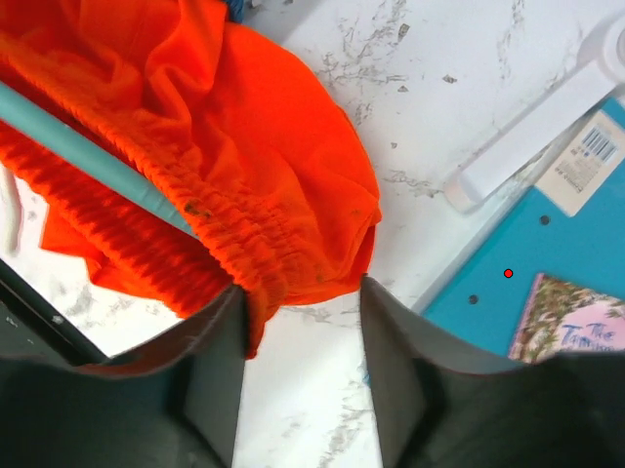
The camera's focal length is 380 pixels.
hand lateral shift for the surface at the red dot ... 16.5 centimetres to the right
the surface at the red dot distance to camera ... 31.1 centimetres
